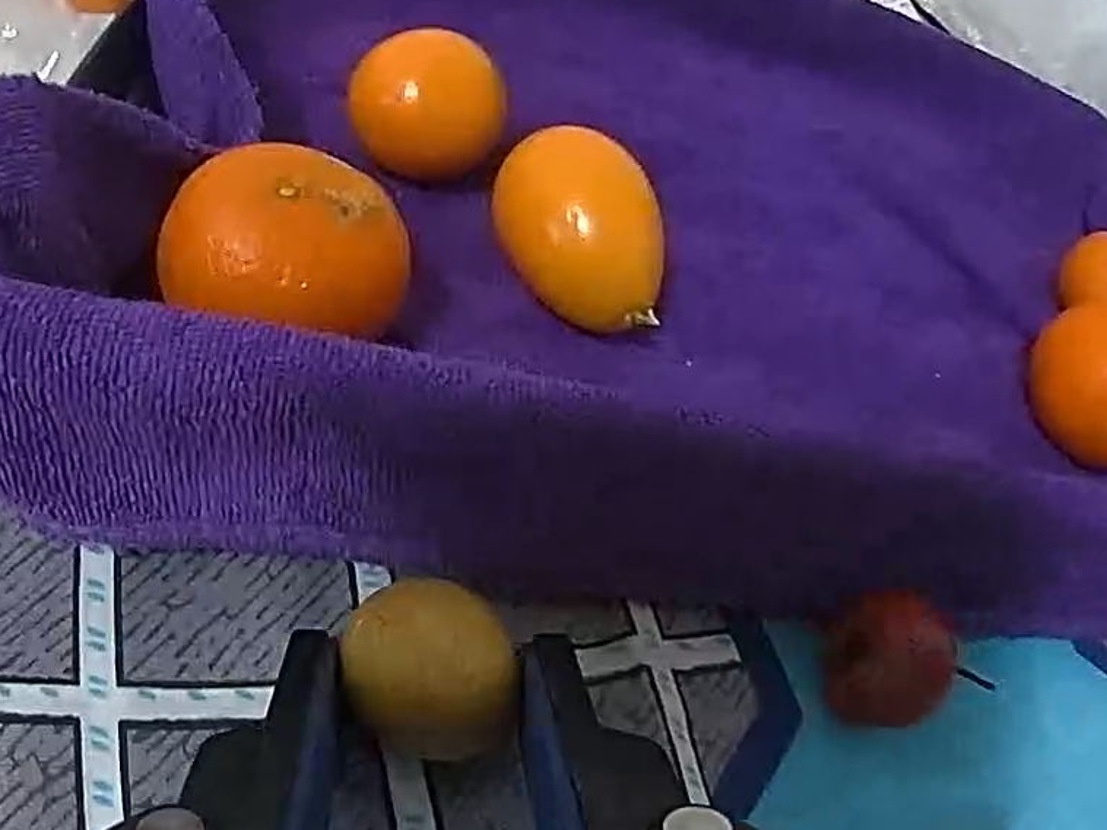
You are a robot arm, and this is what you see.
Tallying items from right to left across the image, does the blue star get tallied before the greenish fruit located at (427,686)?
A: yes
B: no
A
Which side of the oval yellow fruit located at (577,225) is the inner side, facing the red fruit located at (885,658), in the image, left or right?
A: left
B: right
B
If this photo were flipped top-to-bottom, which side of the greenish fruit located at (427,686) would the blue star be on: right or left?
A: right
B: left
A
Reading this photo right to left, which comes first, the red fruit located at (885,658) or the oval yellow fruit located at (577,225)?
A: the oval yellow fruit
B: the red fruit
B
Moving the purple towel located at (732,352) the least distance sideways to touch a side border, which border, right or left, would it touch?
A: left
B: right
B
